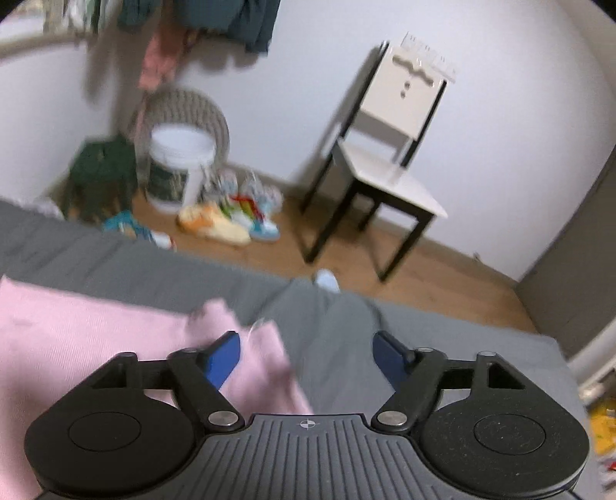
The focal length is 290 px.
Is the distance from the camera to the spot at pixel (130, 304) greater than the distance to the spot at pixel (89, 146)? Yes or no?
no

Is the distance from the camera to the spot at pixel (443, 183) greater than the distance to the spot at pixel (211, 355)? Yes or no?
yes

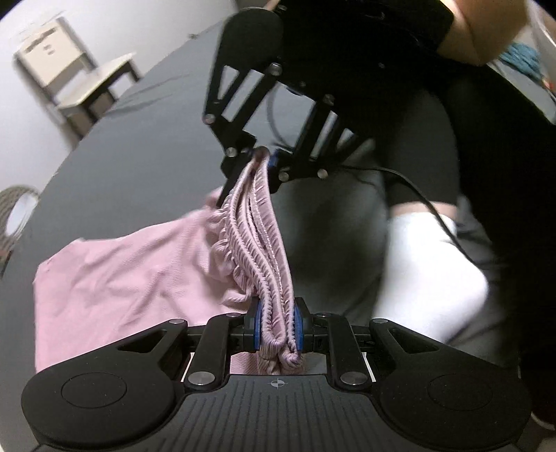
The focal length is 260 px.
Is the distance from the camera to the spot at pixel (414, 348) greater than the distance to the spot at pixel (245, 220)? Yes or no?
no

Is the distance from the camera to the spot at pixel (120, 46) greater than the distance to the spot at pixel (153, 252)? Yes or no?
yes

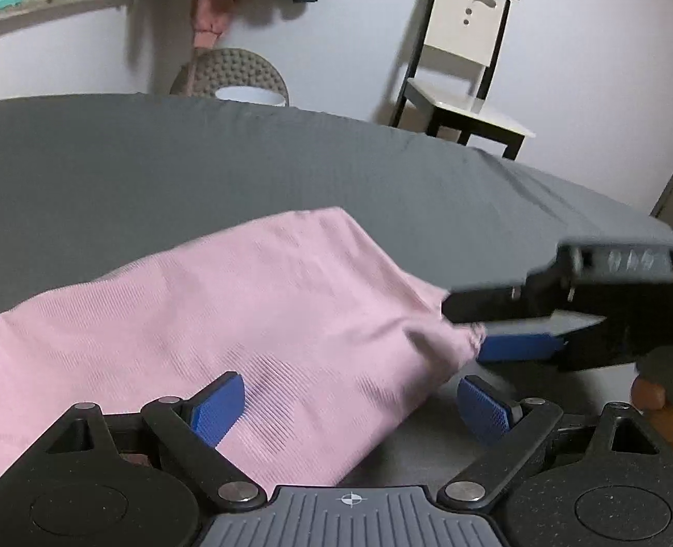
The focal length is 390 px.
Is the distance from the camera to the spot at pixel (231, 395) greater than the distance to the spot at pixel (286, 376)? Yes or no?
no

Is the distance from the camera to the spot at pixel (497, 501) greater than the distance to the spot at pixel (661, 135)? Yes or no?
no

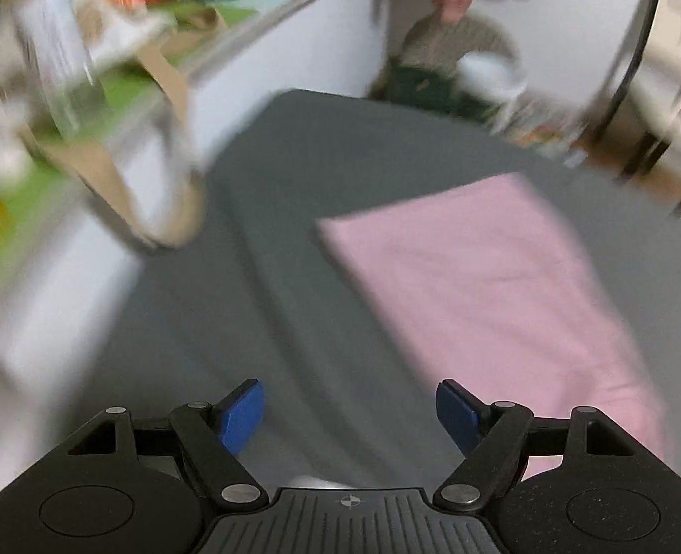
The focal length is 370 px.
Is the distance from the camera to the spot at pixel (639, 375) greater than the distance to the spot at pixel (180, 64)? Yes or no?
no

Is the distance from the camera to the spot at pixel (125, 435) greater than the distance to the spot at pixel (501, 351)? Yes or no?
no

